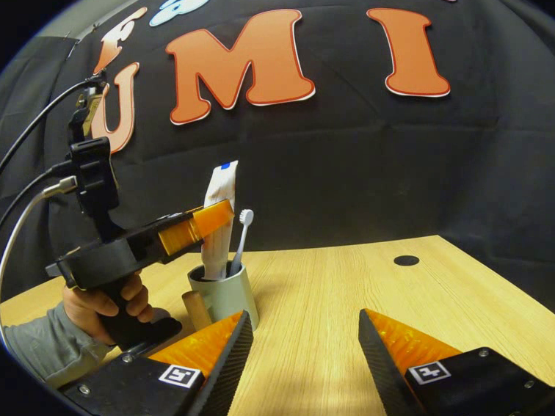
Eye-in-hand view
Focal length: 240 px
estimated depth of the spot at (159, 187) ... 0.63 m
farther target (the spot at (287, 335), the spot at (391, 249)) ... the spot at (391, 249)
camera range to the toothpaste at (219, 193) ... 0.25 m
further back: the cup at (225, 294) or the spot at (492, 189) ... the spot at (492, 189)
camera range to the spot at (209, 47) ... 0.44 m
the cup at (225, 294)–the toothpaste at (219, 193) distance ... 0.13 m
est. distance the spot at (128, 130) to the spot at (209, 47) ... 0.36 m
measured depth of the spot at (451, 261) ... 0.37 m
